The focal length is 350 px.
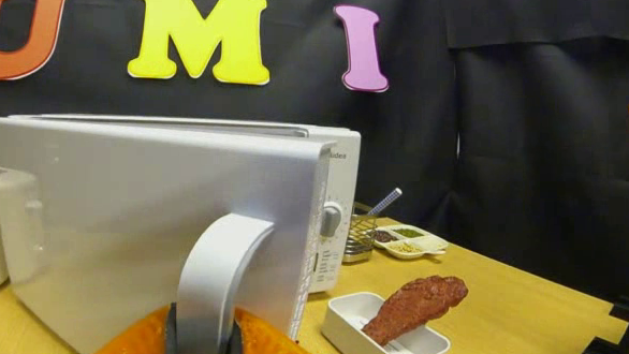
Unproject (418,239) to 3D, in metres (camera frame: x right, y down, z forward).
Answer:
(0.215, 0.140, 0.665)

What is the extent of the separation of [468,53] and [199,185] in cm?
117.2

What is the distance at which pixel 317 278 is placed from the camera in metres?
0.424

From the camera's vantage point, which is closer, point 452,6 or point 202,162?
point 202,162

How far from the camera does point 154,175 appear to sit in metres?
0.132

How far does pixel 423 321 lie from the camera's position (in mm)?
275

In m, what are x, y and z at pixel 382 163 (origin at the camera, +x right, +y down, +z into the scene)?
(0.201, -0.042, 0.991)

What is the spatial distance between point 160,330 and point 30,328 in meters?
0.270

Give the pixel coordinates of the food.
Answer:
(415, 306)

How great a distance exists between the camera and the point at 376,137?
969mm

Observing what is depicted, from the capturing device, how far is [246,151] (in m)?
0.123

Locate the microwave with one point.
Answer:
(313,198)

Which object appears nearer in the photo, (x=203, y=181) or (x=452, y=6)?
(x=203, y=181)

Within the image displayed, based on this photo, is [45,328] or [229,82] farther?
[229,82]

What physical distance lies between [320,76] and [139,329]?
2.735 feet

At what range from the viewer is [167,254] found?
0.134m

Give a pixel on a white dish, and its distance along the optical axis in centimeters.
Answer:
(385, 343), 28.1 centimeters

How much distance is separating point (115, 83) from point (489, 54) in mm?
1097

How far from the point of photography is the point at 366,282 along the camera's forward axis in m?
0.498

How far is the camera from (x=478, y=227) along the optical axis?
1.036 metres
